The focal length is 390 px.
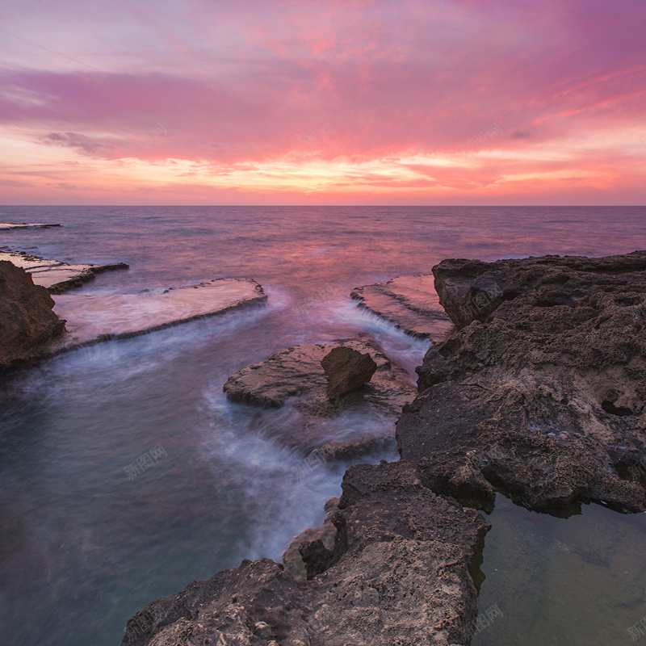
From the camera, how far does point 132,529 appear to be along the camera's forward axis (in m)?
4.59

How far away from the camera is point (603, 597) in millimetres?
2713

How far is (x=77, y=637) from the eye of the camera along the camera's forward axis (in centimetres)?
351

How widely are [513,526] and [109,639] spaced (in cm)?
372

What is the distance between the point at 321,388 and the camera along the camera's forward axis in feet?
23.5

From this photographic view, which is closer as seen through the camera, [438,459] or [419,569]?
[419,569]

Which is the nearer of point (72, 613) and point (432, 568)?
point (432, 568)

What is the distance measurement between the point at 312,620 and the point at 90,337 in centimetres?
920

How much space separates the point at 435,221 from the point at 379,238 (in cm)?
3425

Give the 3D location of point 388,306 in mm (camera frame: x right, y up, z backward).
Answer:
(2171, 546, -12781)

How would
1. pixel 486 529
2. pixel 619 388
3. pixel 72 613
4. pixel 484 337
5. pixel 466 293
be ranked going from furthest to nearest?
pixel 466 293
pixel 484 337
pixel 619 388
pixel 72 613
pixel 486 529

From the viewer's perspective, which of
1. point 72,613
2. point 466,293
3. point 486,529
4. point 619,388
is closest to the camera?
point 486,529

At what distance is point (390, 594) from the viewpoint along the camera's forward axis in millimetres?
2346

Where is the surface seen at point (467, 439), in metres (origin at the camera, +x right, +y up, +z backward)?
(1.58, -1.28, -4.25)

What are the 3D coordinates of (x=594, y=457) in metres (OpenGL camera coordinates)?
(2.66, -1.32, -3.79)

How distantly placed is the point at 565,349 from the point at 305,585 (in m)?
4.19

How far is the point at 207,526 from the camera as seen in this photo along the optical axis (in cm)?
461

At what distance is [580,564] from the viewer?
298 centimetres

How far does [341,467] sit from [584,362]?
3.33 meters

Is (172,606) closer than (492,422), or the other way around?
(172,606)

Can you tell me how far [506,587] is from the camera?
2830mm

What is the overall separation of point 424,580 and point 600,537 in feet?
6.07

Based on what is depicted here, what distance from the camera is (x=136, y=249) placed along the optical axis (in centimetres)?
2884
